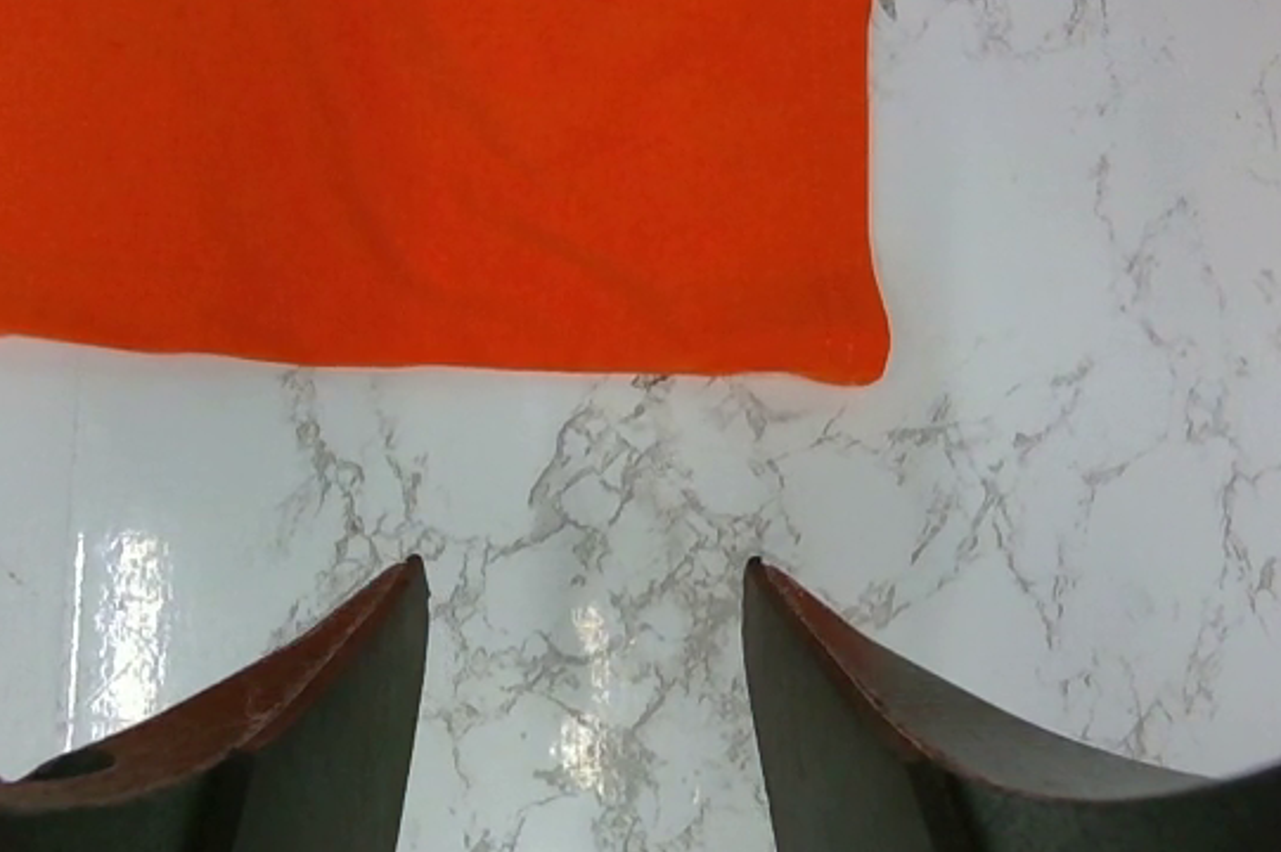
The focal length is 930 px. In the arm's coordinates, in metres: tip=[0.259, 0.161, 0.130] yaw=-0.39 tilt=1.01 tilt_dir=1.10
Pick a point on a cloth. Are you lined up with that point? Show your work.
Cloth: at (344, 126)
Spot straight below the gripper: (533, 587)
Gap right in the picture ≈ -0.055 m
Gap up in the picture ≈ 0.132 m
Picture right, in the arm's axes = (cos(yaw), sin(yaw)) = (cos(-0.39), sin(-0.39)) = (0.925, -0.380)
Picture up, in the arm's axes = (-sin(yaw), cos(yaw)) = (0.380, 0.925)
Move = gap right × picture right + gap up × picture up = -0.055 × (0.925, -0.380) + 0.132 × (0.380, 0.925) = (-0.001, 0.143) m
Target = tip + move = (0.259, 0.161) + (-0.001, 0.143) = (0.258, 0.304) m
Distance to move = √((-0.001)² + 0.143²) = 0.143 m
Lined up (within 0.02 m)? 0.143 ≥ 0.02, so no
